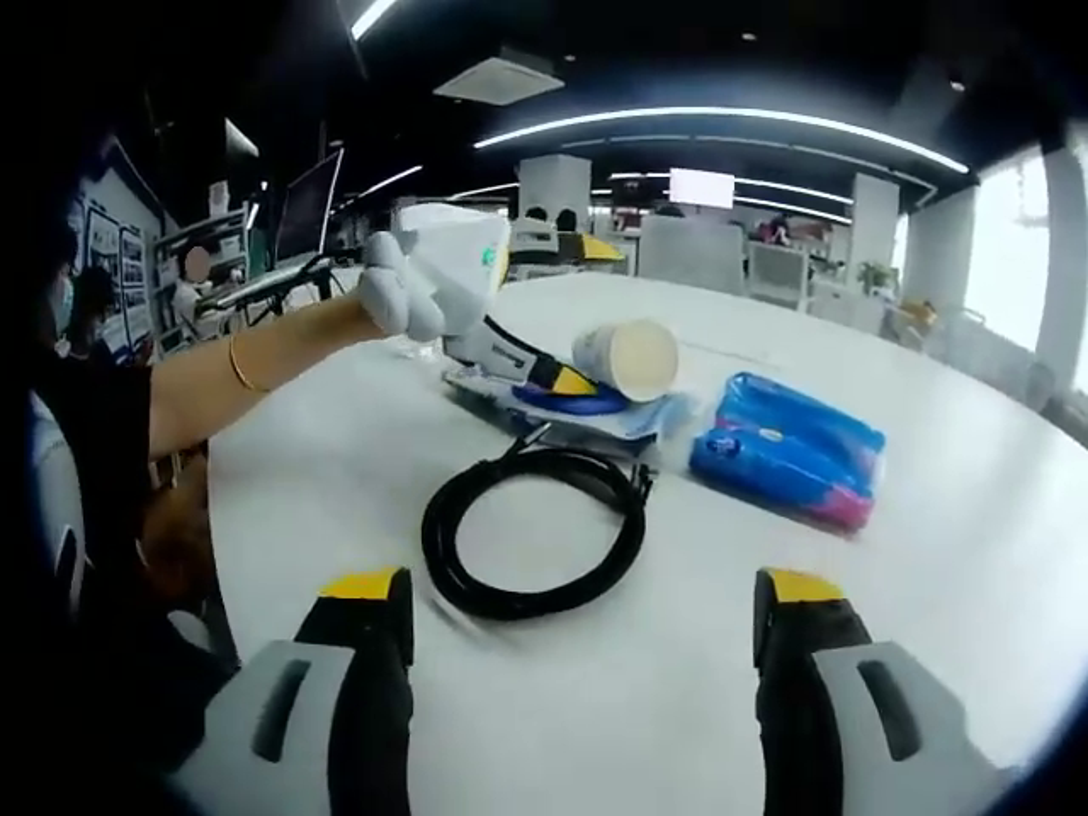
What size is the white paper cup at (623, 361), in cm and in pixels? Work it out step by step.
Physical size ≈ 9.3 cm
Endpoints: (573, 361), (677, 361)
Apparent size = 677 − 573 = 104 px
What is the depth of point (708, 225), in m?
1.324
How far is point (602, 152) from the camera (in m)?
4.376
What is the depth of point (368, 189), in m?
4.192
